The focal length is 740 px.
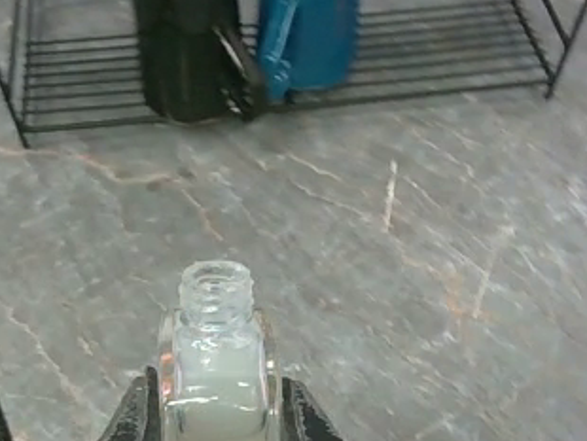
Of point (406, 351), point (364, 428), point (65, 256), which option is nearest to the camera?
point (364, 428)

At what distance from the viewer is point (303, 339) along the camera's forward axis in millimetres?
488

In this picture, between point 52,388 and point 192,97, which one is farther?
point 192,97

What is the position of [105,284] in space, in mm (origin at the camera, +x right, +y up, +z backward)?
(-132, -45, -508)

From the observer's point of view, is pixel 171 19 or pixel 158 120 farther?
pixel 158 120

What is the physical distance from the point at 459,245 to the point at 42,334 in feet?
0.97

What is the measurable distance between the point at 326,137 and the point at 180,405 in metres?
0.49

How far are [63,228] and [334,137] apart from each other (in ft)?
0.72

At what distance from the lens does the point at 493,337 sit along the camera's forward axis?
495mm

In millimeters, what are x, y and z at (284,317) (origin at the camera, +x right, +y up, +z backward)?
(-6, -66, -498)

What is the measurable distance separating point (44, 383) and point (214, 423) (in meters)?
0.38

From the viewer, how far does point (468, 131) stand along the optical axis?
605 mm

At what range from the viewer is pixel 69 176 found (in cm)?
56.4

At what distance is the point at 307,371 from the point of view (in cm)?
47.5

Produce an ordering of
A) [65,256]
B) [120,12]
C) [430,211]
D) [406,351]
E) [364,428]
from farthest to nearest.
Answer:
1. [120,12]
2. [430,211]
3. [65,256]
4. [406,351]
5. [364,428]

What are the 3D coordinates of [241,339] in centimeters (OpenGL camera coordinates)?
(-0.9, -2.0, -12.3)

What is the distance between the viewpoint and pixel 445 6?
692 mm

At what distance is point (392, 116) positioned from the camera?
0.61 meters

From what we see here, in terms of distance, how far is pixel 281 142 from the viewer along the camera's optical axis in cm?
59.2

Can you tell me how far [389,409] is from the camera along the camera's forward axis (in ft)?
1.51

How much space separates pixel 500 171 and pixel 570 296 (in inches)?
4.51

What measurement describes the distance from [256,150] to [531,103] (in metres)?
0.23

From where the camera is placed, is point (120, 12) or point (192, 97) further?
point (120, 12)
